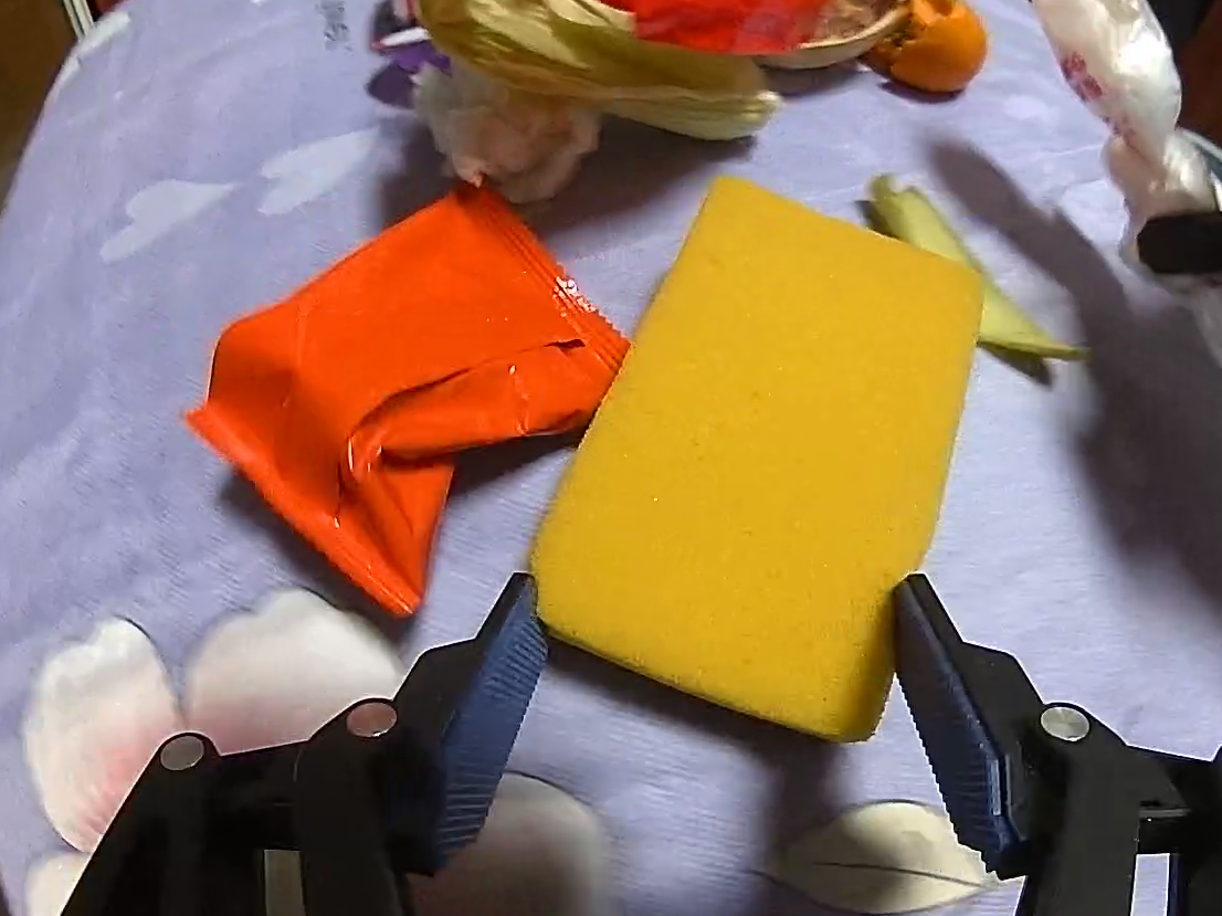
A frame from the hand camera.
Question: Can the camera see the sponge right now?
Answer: yes

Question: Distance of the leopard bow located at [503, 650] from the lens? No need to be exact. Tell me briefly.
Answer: I can't tell, because I don't see any leopard bow.

